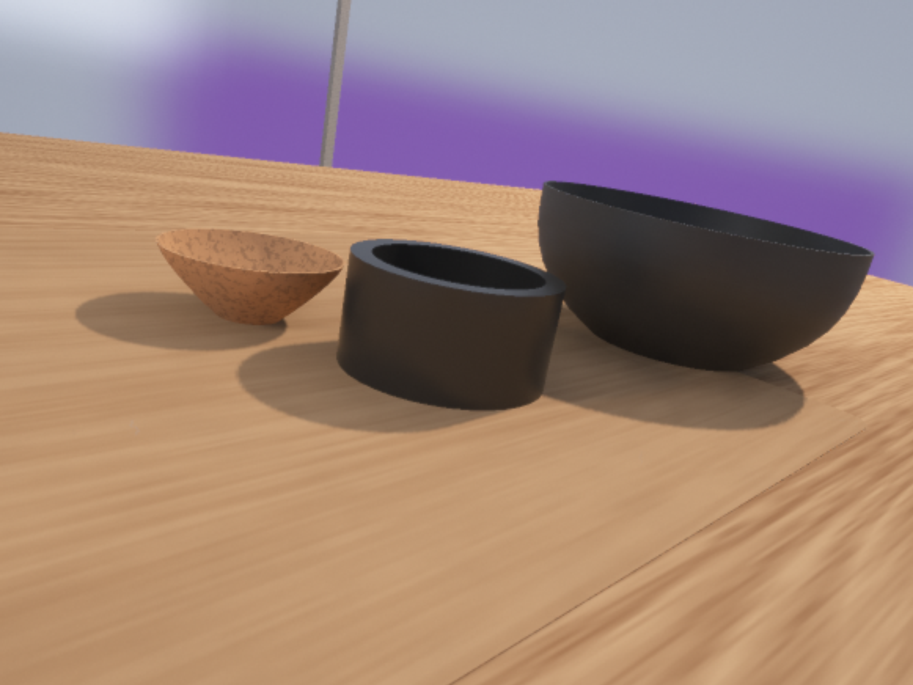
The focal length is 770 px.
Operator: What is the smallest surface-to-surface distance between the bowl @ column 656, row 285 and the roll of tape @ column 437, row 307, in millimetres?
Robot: 46
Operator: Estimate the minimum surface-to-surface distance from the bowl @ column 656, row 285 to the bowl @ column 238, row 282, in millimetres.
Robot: 117
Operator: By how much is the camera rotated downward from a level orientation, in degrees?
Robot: 16
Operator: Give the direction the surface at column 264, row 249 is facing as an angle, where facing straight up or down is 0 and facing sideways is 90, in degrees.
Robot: 56
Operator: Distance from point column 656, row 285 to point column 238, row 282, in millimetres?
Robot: 196
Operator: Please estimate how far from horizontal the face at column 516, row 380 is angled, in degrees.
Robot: 90
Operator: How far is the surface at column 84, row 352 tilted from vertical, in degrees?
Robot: 90
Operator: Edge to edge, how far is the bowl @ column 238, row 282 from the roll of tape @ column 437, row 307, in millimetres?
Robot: 11
